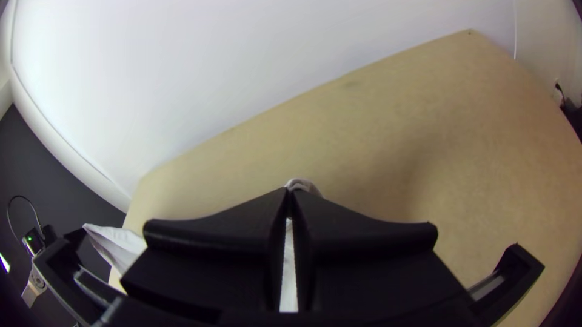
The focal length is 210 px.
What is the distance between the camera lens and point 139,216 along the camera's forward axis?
52.4 cm

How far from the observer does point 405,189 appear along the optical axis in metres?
0.20

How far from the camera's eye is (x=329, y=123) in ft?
1.08

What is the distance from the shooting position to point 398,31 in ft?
1.11

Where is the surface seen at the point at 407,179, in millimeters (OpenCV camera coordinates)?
(130, 46, 202)

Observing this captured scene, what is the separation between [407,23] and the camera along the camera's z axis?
32.2cm

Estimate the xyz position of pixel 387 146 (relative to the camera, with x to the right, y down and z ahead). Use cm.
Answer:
(12.3, 1.0, 24.4)

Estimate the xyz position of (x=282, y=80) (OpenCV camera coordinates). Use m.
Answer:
(-0.015, -0.125, 0.438)

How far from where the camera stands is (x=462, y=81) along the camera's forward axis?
0.22 m

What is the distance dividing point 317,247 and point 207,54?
0.45 metres

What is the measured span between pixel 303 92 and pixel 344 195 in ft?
0.85

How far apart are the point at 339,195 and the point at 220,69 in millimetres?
352

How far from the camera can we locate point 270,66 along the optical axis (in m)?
0.42

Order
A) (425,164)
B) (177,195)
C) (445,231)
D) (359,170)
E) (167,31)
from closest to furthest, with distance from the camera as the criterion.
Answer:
(445,231) → (425,164) → (359,170) → (167,31) → (177,195)

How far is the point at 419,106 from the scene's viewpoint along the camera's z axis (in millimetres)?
249

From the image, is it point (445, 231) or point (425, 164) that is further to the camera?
point (425, 164)

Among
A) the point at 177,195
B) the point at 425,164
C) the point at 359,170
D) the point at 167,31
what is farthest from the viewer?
the point at 177,195

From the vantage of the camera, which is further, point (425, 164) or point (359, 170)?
point (359, 170)

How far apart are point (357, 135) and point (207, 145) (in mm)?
405

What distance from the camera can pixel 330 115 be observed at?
0.34 meters

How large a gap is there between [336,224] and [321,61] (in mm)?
400

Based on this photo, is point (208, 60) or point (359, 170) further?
point (208, 60)

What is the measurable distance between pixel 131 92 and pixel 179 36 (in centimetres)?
24.6
